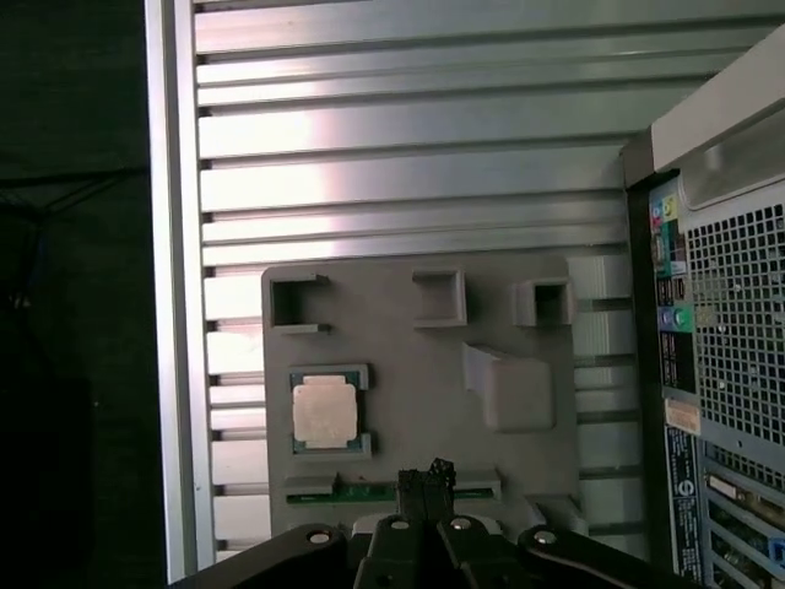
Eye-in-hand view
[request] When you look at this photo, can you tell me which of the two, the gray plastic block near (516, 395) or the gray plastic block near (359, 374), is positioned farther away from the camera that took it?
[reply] The gray plastic block near (359, 374).
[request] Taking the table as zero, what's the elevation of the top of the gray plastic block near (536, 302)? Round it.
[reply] 0.05 metres.
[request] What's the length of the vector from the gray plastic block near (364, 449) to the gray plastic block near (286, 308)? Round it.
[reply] 0.11 metres.
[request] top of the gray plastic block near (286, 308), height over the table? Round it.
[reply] 0.04 metres.
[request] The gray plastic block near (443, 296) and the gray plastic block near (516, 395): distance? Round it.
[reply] 0.15 metres.
